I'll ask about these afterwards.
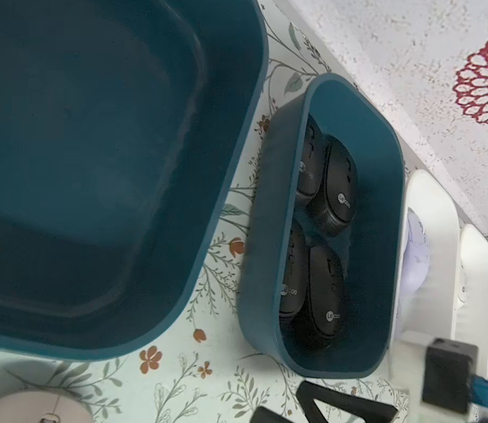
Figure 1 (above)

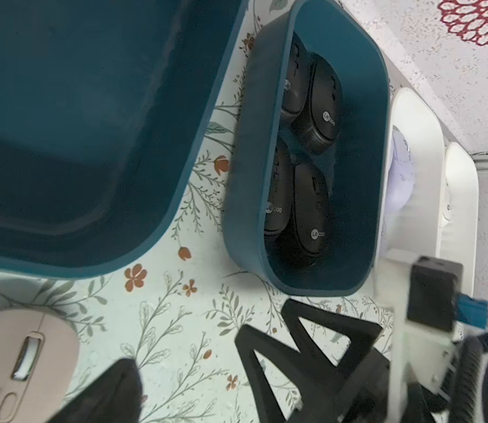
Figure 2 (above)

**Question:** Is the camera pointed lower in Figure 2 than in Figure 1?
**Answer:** yes

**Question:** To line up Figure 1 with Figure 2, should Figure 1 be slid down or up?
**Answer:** up

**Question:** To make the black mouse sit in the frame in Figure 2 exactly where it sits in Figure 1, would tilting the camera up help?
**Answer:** yes

